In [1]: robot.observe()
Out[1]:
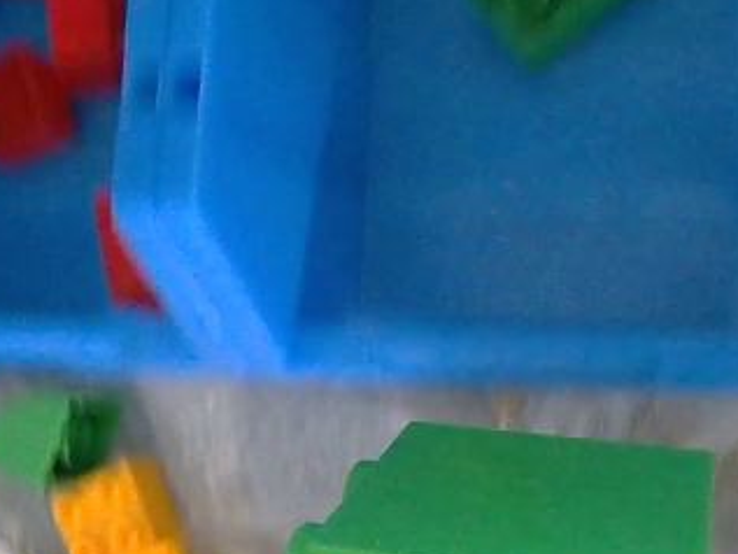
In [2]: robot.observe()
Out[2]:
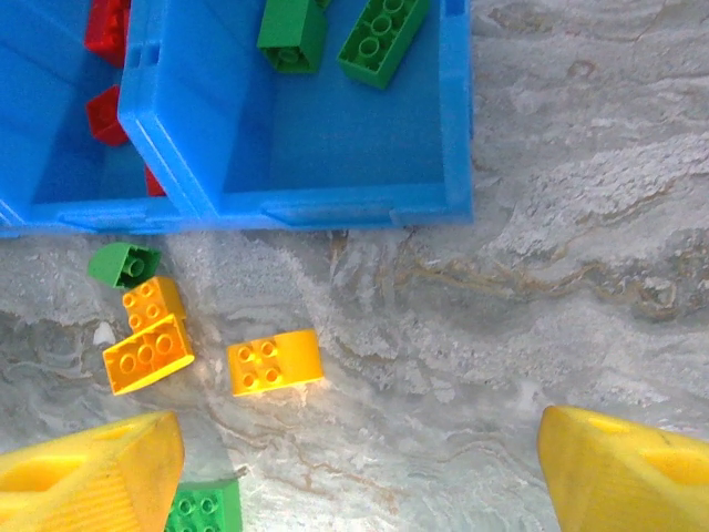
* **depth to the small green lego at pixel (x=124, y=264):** 11.9 inches
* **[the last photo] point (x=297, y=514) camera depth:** 10.5 inches
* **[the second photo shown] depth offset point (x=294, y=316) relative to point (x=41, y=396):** -2.0 inches
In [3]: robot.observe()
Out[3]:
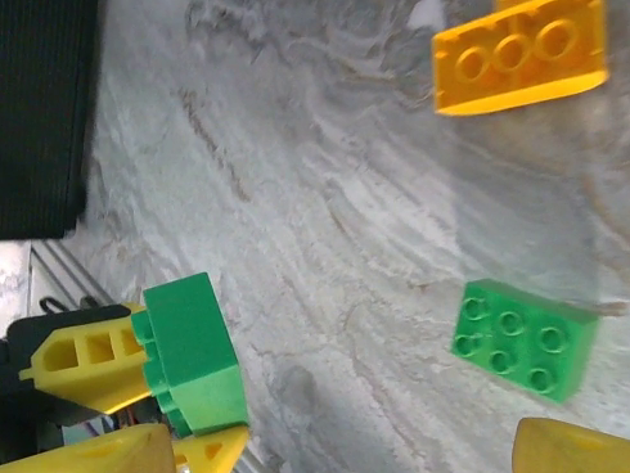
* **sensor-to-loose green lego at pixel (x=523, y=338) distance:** 7.2 inches
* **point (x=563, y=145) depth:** 7.5 inches
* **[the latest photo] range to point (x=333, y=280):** 11.1 inches
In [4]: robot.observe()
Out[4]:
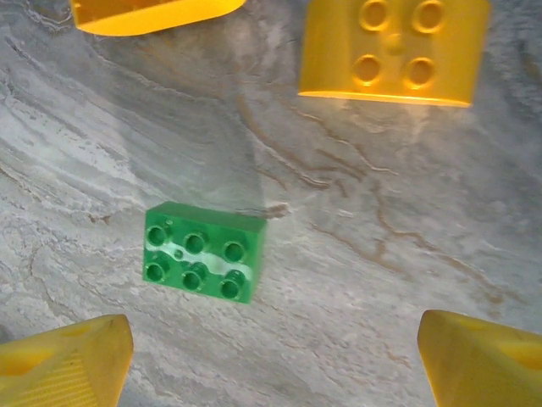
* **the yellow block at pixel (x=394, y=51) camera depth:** 4.1 inches
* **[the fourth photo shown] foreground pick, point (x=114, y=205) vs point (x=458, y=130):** point (x=458, y=130)
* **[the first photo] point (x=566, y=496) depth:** 4.0 inches
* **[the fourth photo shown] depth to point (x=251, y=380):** 6.5 inches
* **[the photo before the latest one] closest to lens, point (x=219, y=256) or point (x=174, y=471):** point (x=174, y=471)
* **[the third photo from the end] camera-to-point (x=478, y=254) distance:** 10.1 inches
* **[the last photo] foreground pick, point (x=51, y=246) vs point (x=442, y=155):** point (x=442, y=155)
